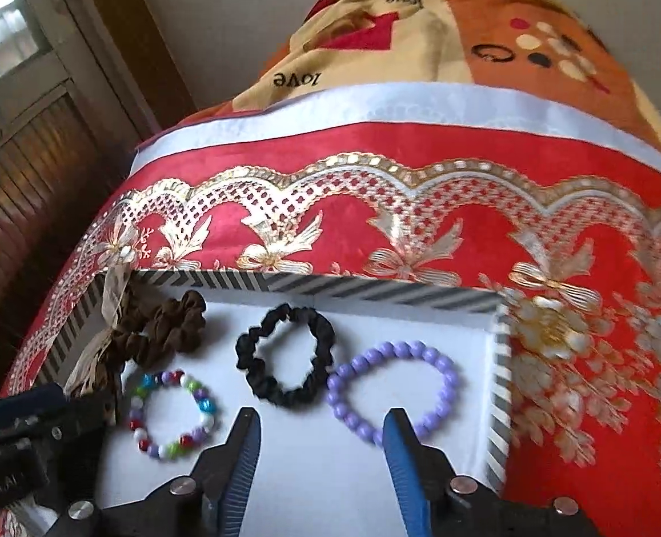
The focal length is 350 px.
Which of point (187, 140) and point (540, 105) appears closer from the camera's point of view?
point (540, 105)

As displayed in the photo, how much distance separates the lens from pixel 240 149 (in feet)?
1.114

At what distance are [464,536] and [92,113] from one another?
731 mm

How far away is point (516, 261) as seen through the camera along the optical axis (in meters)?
0.227

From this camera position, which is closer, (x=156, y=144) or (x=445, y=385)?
(x=445, y=385)

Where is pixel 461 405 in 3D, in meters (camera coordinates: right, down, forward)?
(0.071, 0.071, 0.169)

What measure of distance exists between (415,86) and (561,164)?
0.470ft

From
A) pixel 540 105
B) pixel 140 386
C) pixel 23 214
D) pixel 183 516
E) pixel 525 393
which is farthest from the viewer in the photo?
pixel 23 214

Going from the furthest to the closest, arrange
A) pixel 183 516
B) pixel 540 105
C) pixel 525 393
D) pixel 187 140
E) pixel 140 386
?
1. pixel 187 140
2. pixel 540 105
3. pixel 140 386
4. pixel 525 393
5. pixel 183 516

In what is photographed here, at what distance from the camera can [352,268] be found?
0.257 metres

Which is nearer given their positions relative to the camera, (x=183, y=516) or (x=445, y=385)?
(x=183, y=516)

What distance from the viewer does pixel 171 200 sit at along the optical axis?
1.135 ft

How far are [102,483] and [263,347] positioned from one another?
155mm

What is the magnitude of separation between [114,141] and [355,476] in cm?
68.8

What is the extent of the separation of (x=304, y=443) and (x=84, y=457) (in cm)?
15.7

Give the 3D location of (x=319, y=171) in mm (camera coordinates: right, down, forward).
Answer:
(-9, -83, 293)

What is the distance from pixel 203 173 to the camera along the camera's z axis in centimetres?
34.2

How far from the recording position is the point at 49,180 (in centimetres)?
44.0

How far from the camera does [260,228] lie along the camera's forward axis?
0.291m

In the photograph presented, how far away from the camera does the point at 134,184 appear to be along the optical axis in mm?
389

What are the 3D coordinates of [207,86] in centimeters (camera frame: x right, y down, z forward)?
(-25.6, -40.5, 66.0)

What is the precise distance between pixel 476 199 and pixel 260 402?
0.689 ft

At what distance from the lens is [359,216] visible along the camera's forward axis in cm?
26.9
